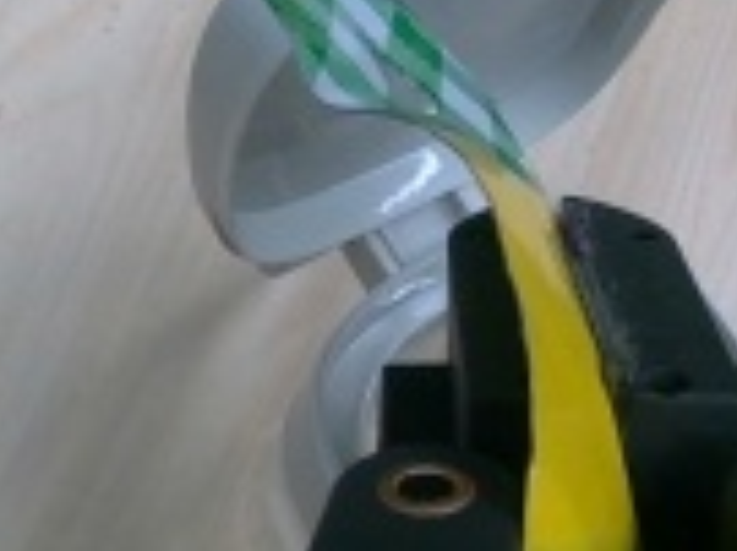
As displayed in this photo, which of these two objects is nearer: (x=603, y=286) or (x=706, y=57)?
(x=603, y=286)

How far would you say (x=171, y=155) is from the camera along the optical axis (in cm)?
31.1

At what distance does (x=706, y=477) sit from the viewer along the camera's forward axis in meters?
0.080

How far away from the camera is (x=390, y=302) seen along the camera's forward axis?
195 mm

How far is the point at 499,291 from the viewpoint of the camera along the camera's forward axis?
0.096 meters

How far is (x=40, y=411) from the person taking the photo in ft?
0.934

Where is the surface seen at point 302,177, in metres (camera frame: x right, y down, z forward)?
(-0.009, -0.015, 0.177)

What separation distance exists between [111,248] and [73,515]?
0.215ft

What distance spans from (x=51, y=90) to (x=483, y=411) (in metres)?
0.251

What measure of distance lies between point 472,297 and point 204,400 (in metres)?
0.203

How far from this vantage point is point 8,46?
0.315 m

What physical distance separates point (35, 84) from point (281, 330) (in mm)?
91

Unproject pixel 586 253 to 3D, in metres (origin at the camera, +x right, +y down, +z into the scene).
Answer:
(0.019, -0.002, 0.101)

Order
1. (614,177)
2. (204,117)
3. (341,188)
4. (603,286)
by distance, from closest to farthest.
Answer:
(603,286) → (204,117) → (341,188) → (614,177)

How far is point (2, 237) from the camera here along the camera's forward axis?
298 millimetres

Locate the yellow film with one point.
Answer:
(559, 493)

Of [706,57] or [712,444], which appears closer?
[712,444]

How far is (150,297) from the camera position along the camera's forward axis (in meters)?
0.298
